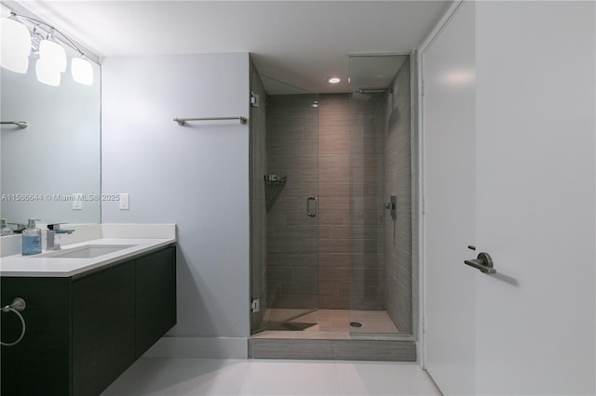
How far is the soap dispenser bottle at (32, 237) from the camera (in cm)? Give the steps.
Edge pixels: (31, 218), (31, 255)
Real span ≈ 20.2 cm
Apparent span = 255 - 218 = 37 px
Focal length ≈ 280 px
Distance = focal length · real span / apparent span = 280 · 20.2 / 37 = 152.9 cm
